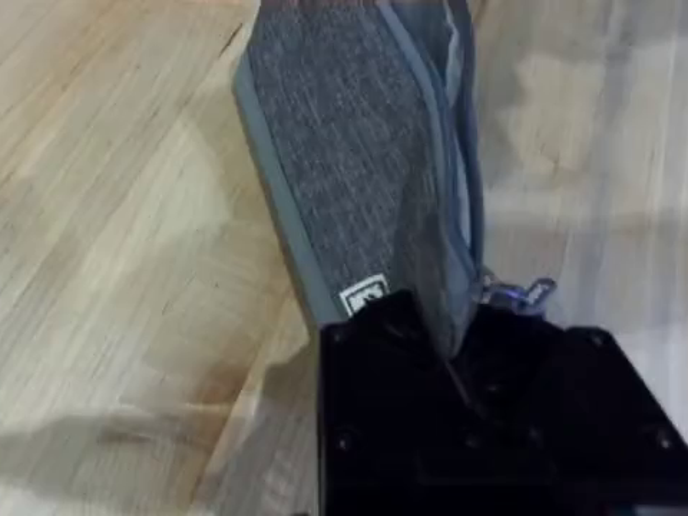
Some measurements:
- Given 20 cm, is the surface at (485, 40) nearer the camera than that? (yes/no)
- No
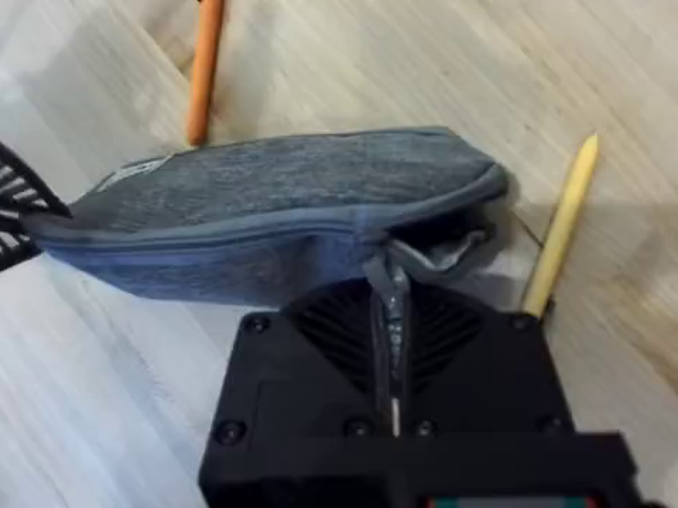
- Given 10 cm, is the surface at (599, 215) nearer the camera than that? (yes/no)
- No
